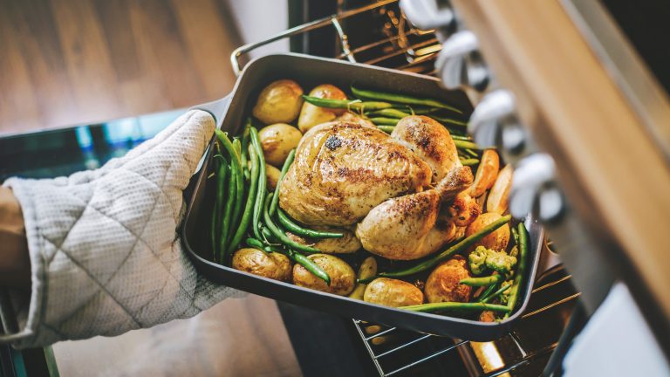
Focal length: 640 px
- Find the distance between point 537,19 and the camera.
- Around 39.7 centimetres
- Can you measure the small whole potato seen at 332,270 to the green bean seen at 447,251?
- Around 11.5 centimetres
- Please give distance of the chicken breast seen at 347,174 from point 67,284.
- Around 26.1 centimetres
- What's the distance from my viewpoint to the chicken breast seen at 347,174?
- Around 60.4 centimetres
- The small whole potato seen at 332,270 — depth?
- Around 61.3 centimetres
- What's the camera depth reading for the green bean seen at 447,251?
- Around 62.6 centimetres
- does the camera sit more than 30 centimetres from point 52,246
- Yes
- What's nearer the camera in this picture, point 313,222 or point 67,284?
- Point 67,284
